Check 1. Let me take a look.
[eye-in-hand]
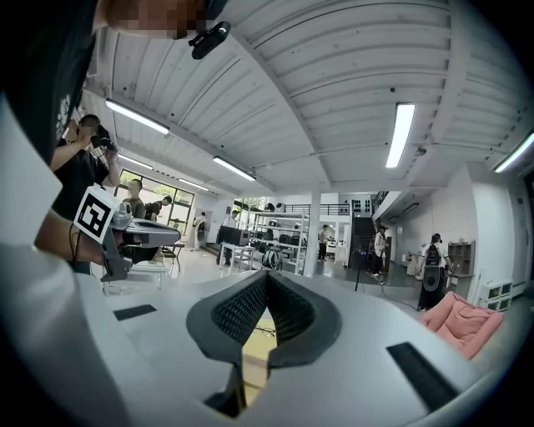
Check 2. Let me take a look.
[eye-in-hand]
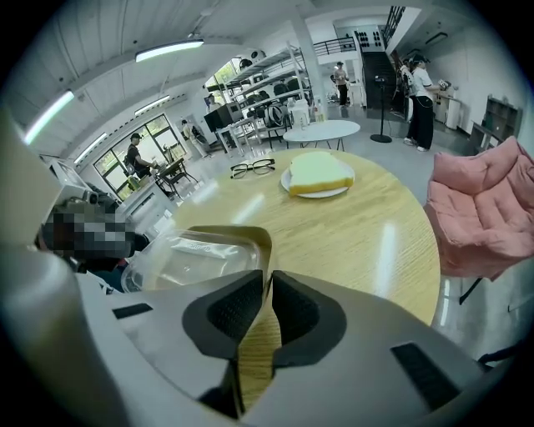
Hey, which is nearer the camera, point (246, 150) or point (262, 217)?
point (262, 217)
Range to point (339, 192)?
0.20 m
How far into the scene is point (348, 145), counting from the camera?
1.75 m
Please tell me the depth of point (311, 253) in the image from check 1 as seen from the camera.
3.10 m
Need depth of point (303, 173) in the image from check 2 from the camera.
0.23 m
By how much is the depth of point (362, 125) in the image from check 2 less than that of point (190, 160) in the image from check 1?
1.42 m
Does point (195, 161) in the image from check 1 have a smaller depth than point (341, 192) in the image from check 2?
no
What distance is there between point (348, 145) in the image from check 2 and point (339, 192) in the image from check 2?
2.23 m
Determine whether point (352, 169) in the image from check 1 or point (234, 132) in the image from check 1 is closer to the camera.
point (234, 132) in the image from check 1
